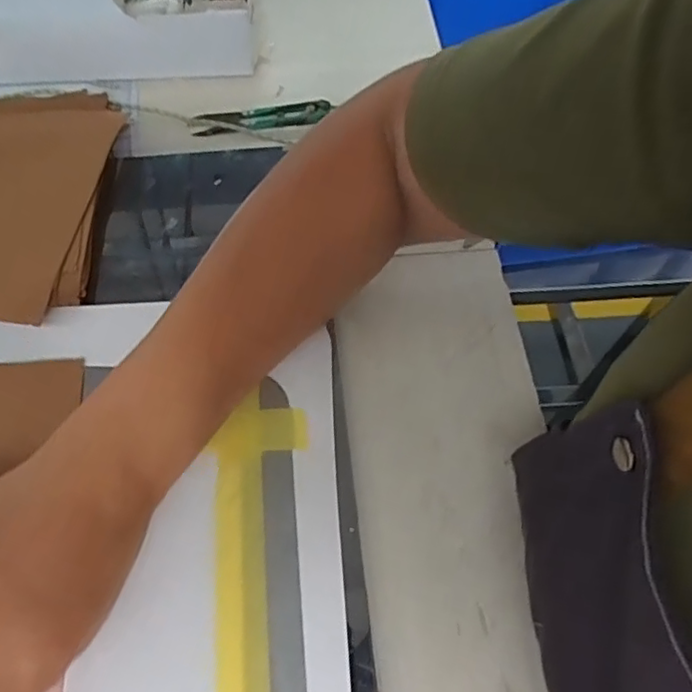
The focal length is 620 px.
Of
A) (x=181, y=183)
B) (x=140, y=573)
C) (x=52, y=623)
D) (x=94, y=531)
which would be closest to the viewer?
(x=52, y=623)

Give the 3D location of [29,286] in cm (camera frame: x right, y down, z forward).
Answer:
(-20.4, -3.8, 38.4)

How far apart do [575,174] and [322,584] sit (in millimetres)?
212

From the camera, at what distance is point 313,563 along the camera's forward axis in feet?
0.995

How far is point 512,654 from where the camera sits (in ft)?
1.009

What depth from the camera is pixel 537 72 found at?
0.257m

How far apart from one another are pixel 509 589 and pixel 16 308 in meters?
0.330

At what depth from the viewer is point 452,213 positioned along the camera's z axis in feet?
0.997

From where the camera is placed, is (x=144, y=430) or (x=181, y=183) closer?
(x=144, y=430)

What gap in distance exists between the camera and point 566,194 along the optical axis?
0.269m

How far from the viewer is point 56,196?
41.9cm

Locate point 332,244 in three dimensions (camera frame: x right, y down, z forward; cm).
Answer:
(-0.8, -5.1, 31.7)

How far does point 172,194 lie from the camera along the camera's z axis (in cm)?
43.6

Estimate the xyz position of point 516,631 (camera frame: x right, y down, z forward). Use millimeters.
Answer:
(83, 141, 314)

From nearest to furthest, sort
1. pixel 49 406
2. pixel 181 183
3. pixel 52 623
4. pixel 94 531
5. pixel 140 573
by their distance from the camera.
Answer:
pixel 52 623, pixel 94 531, pixel 140 573, pixel 49 406, pixel 181 183

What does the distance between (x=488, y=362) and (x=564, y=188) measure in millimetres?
135

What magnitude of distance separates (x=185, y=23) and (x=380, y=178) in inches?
10.37

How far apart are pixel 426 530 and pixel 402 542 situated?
15mm

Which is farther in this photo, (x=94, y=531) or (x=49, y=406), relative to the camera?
(x=49, y=406)

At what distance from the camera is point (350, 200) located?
311 millimetres

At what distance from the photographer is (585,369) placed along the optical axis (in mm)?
1100

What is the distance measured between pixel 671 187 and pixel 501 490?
0.174 m

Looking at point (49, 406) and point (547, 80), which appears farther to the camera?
point (49, 406)
